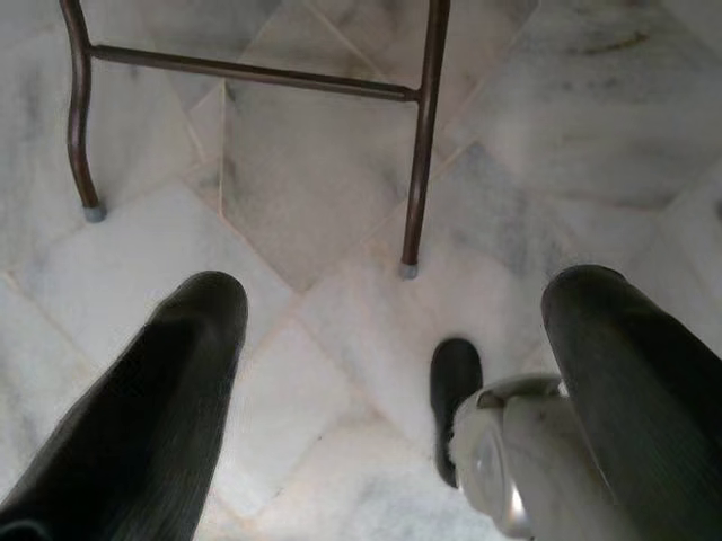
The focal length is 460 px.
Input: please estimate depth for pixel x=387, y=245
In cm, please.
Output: About 61.5 cm from the camera.
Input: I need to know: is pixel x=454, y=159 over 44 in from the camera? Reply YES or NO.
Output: NO.
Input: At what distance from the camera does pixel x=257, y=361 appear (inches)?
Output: Approximately 24.4 in.
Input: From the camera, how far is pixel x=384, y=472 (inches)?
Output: Looks like 23.7 in.
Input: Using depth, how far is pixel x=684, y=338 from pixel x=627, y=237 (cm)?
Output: It's about 60.5 cm.
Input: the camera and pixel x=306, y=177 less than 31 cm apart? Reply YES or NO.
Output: NO.
